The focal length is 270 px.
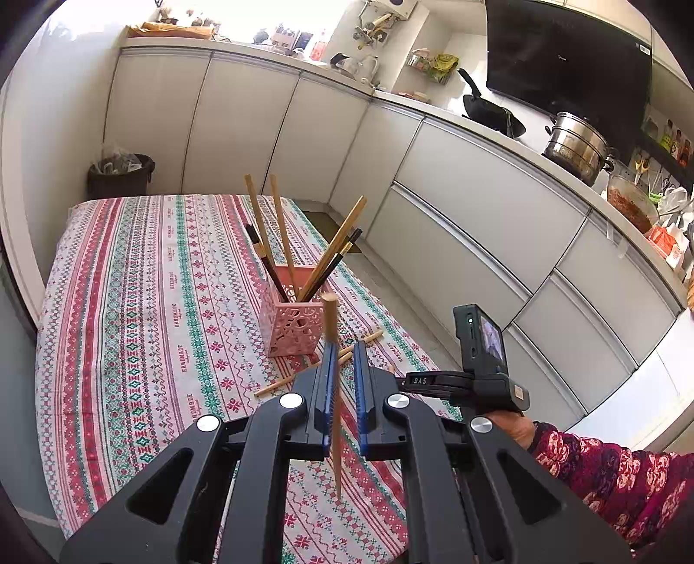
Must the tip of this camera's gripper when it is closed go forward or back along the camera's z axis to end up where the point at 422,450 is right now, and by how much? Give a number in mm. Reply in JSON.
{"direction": "back", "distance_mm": 70}

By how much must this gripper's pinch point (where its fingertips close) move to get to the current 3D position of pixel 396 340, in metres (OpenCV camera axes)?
(0.087, 0.063, 0.325)

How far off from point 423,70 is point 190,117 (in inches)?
54.64

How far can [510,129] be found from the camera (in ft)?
2.373

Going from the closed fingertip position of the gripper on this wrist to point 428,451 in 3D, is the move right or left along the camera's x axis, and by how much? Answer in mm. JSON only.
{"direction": "right", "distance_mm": 22}

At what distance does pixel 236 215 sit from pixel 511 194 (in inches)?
31.47

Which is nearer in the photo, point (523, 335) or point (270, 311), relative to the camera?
point (270, 311)

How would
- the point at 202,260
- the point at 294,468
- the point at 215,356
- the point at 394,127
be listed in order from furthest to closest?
the point at 394,127
the point at 202,260
the point at 215,356
the point at 294,468

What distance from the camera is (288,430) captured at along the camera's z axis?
74mm

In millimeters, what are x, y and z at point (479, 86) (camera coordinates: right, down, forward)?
(796, -1192, 1135)

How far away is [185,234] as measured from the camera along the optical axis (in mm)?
454

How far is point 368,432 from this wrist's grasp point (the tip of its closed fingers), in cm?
5.8

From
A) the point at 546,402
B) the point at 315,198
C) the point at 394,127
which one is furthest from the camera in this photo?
the point at 315,198

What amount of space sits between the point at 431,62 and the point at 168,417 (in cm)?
198.3

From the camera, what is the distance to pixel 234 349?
12.86 inches

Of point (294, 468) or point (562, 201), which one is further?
point (562, 201)

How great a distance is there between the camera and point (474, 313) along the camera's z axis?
0.255 metres

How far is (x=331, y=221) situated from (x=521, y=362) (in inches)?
45.88

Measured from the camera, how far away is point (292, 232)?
0.610 m

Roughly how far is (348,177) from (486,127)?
78.1 centimetres

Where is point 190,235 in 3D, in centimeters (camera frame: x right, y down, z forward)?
(-30.7, -9.6, 45.7)

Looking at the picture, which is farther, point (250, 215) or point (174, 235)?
point (250, 215)

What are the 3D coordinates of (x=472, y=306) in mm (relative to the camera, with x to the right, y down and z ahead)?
(133, 24, 262)

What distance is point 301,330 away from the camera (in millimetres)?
326

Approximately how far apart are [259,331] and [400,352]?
232 mm

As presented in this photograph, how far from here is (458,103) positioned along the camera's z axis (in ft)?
4.200

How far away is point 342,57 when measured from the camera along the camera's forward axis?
100.6 centimetres
